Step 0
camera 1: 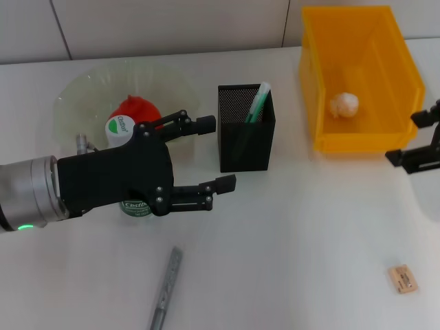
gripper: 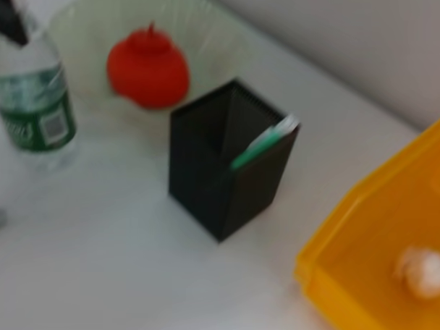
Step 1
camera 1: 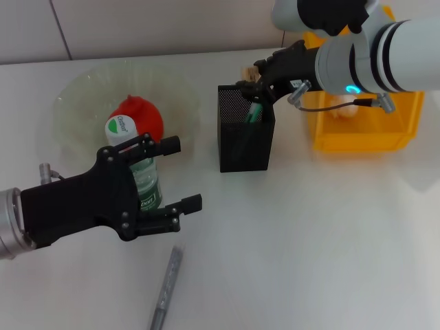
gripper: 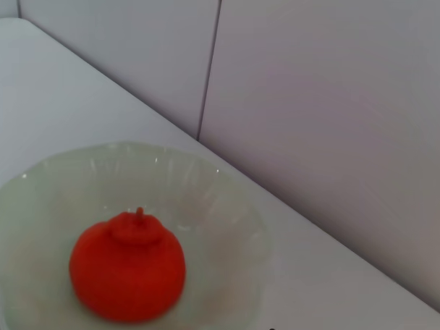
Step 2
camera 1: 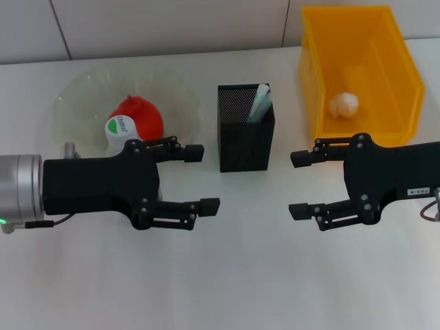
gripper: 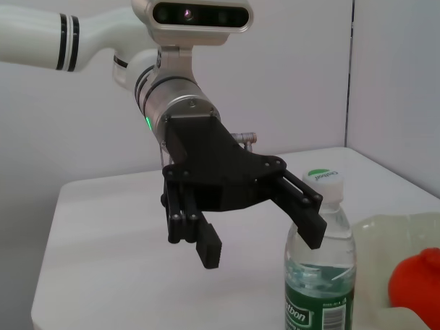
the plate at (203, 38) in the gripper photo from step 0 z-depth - 527 millimeters
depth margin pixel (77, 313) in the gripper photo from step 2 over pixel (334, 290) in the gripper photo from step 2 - 122 millimeters
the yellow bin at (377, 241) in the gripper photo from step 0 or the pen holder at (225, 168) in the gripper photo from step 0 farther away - the yellow bin
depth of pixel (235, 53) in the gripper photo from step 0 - 504 millimeters
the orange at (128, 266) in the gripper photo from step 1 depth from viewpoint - 311 millimeters
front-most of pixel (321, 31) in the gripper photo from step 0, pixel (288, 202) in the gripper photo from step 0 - pixel (288, 202) in the gripper photo from step 0
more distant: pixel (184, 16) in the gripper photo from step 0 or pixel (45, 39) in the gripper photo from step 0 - pixel (184, 16) in the gripper photo from step 0
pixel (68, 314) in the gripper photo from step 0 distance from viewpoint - 333 millimeters
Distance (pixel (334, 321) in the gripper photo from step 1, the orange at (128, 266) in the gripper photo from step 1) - 178 millimeters
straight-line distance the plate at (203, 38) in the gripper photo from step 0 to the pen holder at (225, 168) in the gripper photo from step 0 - 275 millimeters
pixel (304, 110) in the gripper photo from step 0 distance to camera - 512 millimeters
